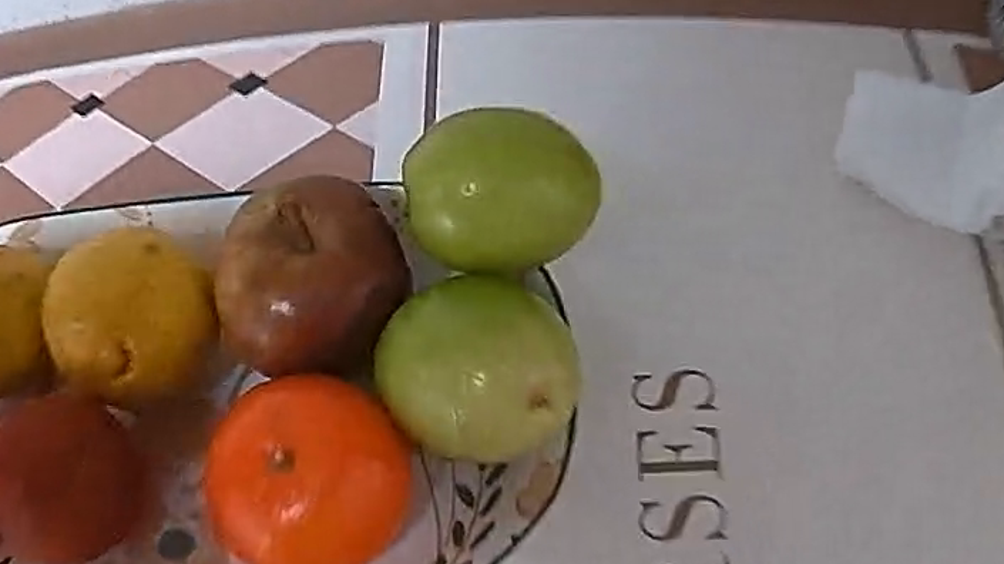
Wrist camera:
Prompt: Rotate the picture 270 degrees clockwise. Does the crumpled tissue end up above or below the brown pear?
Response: Above

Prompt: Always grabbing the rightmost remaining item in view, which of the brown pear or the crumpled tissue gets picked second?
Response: The brown pear

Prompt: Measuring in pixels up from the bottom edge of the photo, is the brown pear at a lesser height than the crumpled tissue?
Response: Yes

